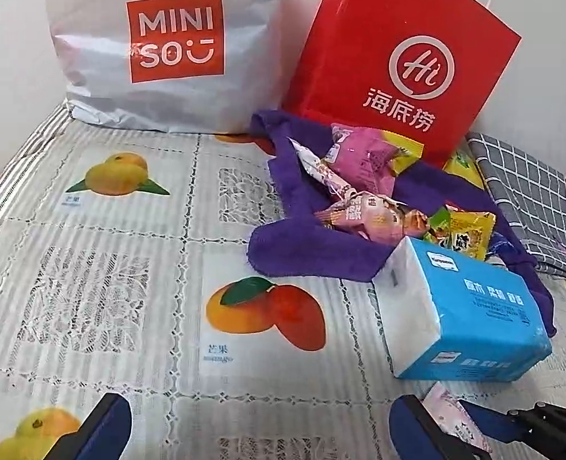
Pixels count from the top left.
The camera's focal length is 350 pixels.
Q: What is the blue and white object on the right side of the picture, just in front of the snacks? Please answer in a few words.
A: A pack of tissues
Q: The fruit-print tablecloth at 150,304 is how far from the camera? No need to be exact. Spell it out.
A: Twenty centimetres.
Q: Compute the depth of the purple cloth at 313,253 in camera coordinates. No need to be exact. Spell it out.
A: Twenty-five centimetres.
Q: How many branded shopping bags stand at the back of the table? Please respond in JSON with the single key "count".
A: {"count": 2}
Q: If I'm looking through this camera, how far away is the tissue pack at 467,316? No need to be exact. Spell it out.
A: Twenty-one centimetres.
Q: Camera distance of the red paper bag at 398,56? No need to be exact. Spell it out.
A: Thirty-six centimetres.
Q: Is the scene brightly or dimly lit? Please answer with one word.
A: Brightly
